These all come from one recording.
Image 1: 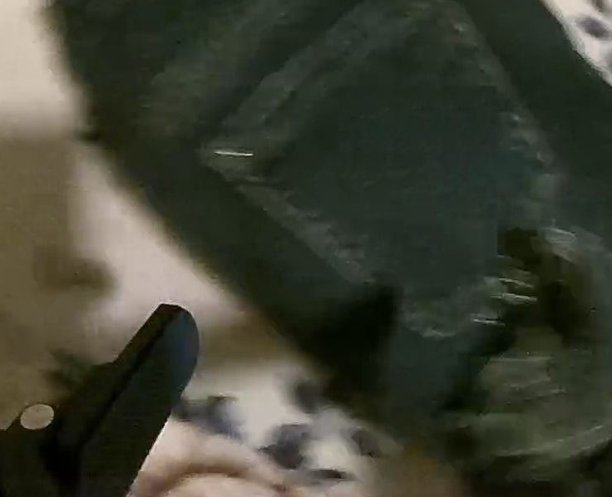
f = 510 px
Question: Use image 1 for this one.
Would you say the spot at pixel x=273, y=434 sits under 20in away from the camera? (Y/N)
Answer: Y.

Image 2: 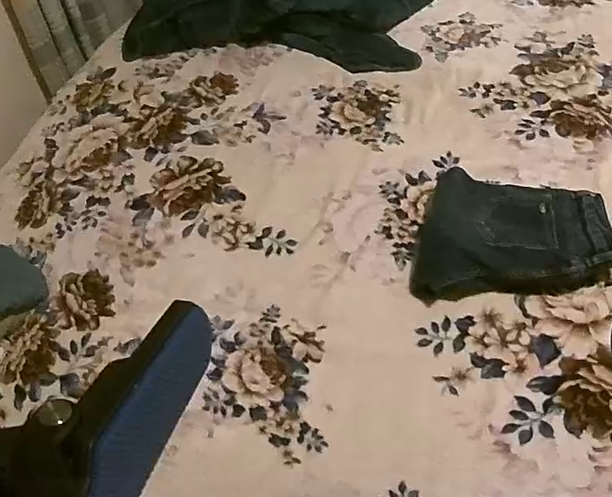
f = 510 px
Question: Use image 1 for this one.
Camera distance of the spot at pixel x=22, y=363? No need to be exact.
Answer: I'd say 7in.

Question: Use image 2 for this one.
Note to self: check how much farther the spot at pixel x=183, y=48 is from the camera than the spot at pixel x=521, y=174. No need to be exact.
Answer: The spot at pixel x=183, y=48 is 18in farther back.

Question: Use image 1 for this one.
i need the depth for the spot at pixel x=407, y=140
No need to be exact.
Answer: Roughly 7in from the viewpoint.

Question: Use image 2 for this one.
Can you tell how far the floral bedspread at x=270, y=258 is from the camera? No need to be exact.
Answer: The depth is 32in.

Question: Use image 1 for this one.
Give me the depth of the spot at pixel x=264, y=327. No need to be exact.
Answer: It's roughly 8in from the lens.

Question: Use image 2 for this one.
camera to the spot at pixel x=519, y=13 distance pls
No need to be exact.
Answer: Close to 46in.

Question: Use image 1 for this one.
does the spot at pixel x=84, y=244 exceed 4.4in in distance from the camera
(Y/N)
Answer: Y.

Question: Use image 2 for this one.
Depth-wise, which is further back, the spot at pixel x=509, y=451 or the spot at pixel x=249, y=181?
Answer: The spot at pixel x=249, y=181, I'd say.

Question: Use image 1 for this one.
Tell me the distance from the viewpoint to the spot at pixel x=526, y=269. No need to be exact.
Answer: Its depth is about 7in.

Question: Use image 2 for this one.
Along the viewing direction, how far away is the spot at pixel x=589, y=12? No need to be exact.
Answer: Estimated at 44in.

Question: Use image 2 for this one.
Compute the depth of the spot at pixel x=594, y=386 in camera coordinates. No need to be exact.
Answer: About 23in.

